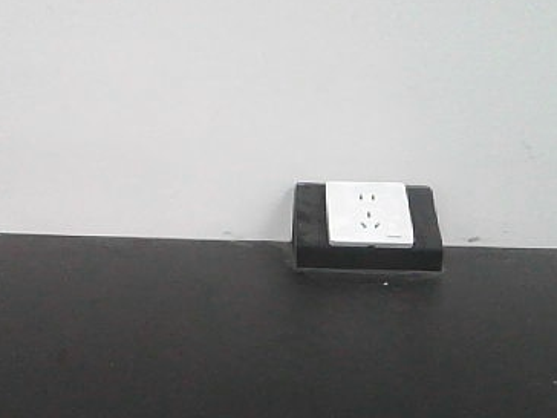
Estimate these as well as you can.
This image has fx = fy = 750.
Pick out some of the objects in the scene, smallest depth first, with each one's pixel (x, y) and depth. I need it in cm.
1. black box: [311, 247], 74.4 cm
2. white power socket: [358, 213], 76.3 cm

